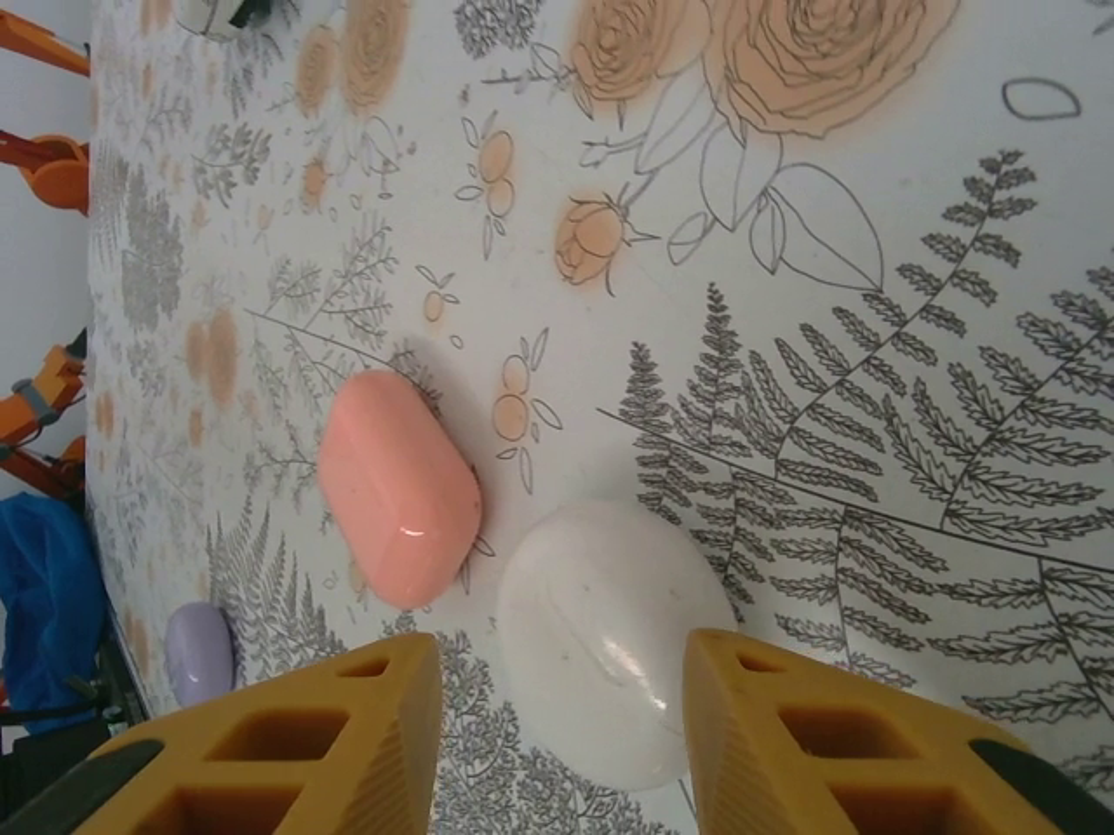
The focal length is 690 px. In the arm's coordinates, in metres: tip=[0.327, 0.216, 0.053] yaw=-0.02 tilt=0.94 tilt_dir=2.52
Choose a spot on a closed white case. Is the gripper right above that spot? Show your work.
Closed white case: at (610, 637)
Going straight down, the gripper lands at: (651, 638)
Offset right in the picture ≈ -0.008 m
Offset up in the picture ≈ -0.002 m
Picture right, in the arm's axes = (cos(yaw), sin(yaw)) = (cos(-0.02), sin(-0.02)) = (1.000, -0.020)
Picture up, in the arm's axes = (-sin(yaw), cos(yaw)) = (0.020, 1.000)
Move = offset right · picture right + offset up · picture up = -0.008 · (1.000, -0.020) + (-0.002) · (0.020, 1.000) = (-0.008, -0.002) m
New position = tip + move = (0.327, 0.216) + (-0.008, -0.002) = (0.319, 0.214) m
Distance to move = √((-0.008)² + (-0.002)²) = 0.008 m
Lined up (within 0.02 m)? 0.008 < 0.02, so yes
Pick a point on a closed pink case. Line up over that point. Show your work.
Closed pink case: at (399, 489)
Going straight down, the gripper lands at: (651, 638)
Offset right in the picture ≈ -0.073 m
Offset up in the picture ≈ 0.019 m
Picture right, in the arm's axes = (cos(yaw), sin(yaw)) = (cos(-0.02), sin(-0.02)) = (1.000, -0.020)
Picture up, in the arm's axes = (-sin(yaw), cos(yaw)) = (0.020, 1.000)
Move = offset right · picture right + offset up · picture up = -0.073 · (1.000, -0.020) + 0.019 · (0.020, 1.000) = (-0.073, 0.020) m
New position = tip + move = (0.327, 0.216) + (-0.073, 0.020) = (0.254, 0.236) m
Distance to move = √((-0.073)² + 0.020²) = 0.076 m
Lined up before the move (within 0.02 m)? 0.076 ≥ 0.02, so no
